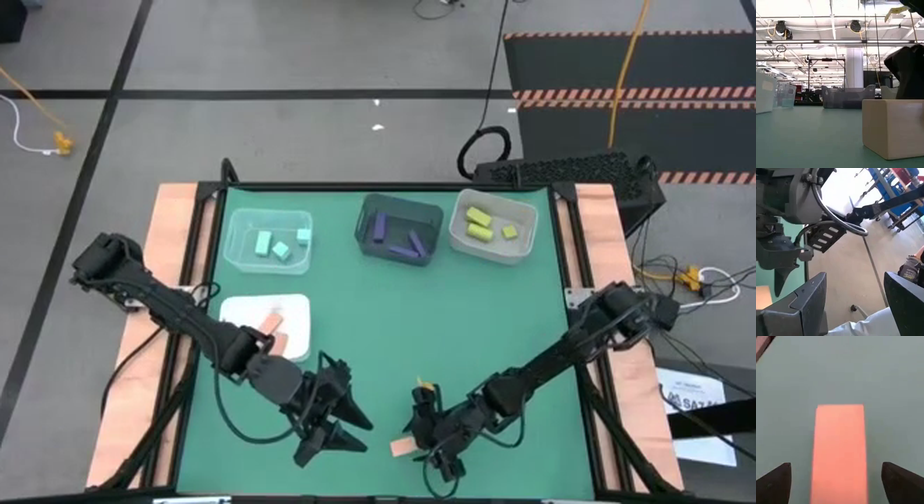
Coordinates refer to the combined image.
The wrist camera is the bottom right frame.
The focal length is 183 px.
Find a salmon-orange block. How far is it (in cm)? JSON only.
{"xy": [840, 458], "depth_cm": 10.4}
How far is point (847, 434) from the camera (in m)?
0.11
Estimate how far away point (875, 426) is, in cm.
14.5
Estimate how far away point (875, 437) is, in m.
0.14
